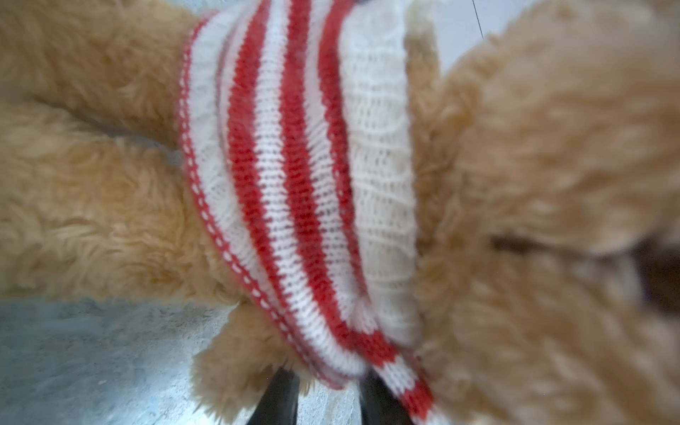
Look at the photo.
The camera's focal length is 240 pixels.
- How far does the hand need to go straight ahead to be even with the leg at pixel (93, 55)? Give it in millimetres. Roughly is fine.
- Depth-wise, along the approach, the leg at pixel (93, 55) lies in front of the fingers by 41 millimeters.
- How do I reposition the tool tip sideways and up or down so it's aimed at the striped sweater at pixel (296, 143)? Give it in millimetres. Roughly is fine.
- For the TCP to aim directly at the striped sweater, the required in-plane correction is 8 millimeters left and 78 millimeters up.
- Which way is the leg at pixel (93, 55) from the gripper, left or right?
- Relative to the end effector, the leg at pixel (93, 55) falls on the left.
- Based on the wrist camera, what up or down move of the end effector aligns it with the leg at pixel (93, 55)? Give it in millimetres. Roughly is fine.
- Seen from the wrist camera, the leg at pixel (93, 55) sits off the gripper axis vertically, at 101 millimeters up.
